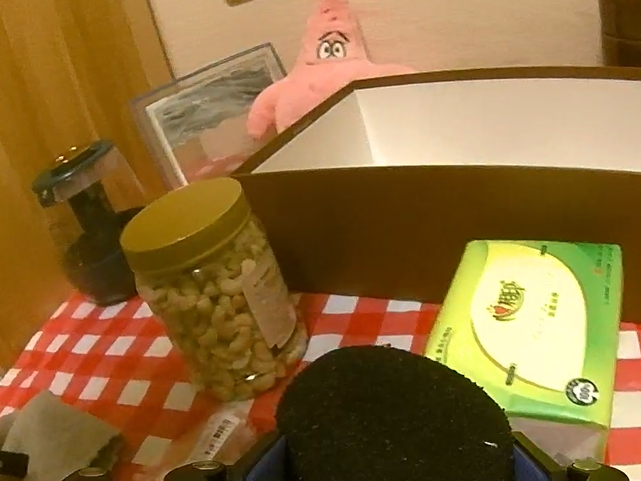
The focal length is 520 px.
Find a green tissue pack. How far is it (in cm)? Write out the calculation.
Pixel: (529, 330)
Endpoints: (430, 336), (616, 355)
Apparent span = √((616 − 430)² + (355 − 336)²) = 187 px
Actual span ≈ 9.3 cm
Depth = focal length × actual span ÷ apparent span = 520 × 9.3 ÷ 187 = 25.9 cm
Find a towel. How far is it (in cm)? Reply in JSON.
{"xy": [50, 434], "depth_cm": 34.9}
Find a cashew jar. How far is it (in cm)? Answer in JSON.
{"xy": [220, 289], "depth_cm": 32.5}
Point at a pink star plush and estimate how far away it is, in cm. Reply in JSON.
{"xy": [328, 60], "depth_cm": 59.0}
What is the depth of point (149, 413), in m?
0.383
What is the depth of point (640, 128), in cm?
47.0
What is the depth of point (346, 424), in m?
0.142
